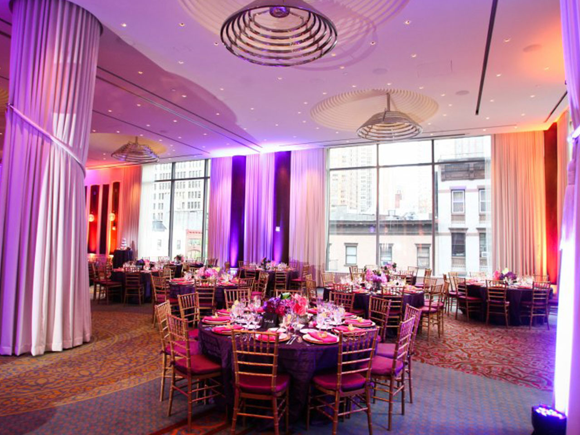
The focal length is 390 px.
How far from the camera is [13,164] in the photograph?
5.34 metres

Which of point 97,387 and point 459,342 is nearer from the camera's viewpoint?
point 97,387

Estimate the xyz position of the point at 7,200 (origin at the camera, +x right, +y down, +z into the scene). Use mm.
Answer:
(-3949, -237, 5319)

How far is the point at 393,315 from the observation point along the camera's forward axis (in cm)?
681

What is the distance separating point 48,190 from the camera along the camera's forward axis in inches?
215

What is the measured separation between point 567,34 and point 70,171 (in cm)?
600

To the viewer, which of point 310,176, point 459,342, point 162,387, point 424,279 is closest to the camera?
point 162,387

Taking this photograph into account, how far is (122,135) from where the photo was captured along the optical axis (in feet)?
43.8

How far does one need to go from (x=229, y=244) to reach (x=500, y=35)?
11.4 m

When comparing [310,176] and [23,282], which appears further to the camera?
[310,176]

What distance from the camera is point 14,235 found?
5219mm

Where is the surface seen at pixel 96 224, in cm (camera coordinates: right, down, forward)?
(-964, 35, 1907)

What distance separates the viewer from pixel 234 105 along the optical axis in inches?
382

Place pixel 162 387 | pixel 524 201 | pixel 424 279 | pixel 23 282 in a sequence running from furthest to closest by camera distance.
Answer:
pixel 524 201 > pixel 424 279 > pixel 23 282 > pixel 162 387

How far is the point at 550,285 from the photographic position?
9814 millimetres

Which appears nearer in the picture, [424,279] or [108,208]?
[424,279]

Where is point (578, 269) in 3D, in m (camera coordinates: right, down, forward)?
(1.89, 0.34, 2.62)

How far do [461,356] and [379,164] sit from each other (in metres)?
8.53

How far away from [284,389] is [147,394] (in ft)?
5.83

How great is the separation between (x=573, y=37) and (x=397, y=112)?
235 inches

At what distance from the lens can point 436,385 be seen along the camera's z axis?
478cm

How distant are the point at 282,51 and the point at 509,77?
497 centimetres

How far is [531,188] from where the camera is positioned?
37.4ft
